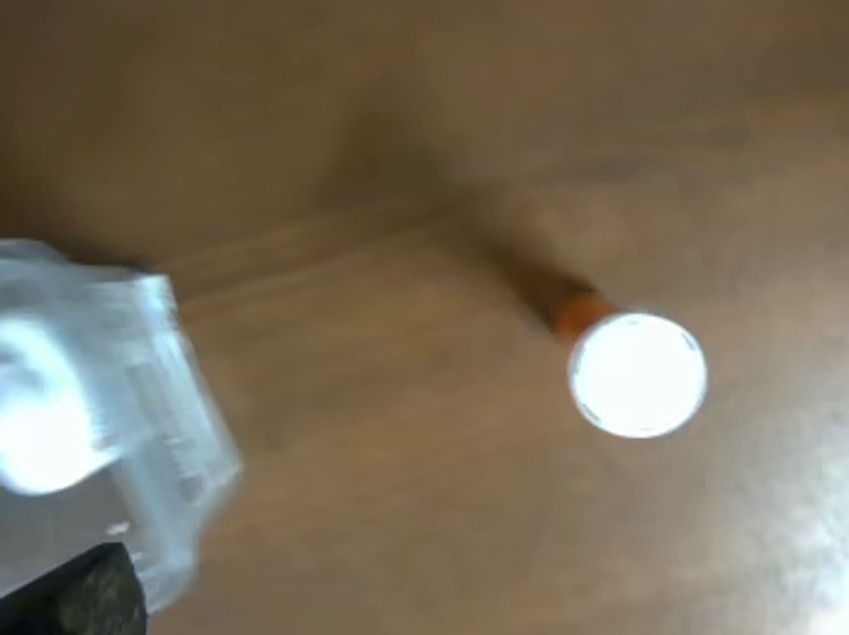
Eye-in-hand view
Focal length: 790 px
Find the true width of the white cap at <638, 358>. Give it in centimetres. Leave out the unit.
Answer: 3.7
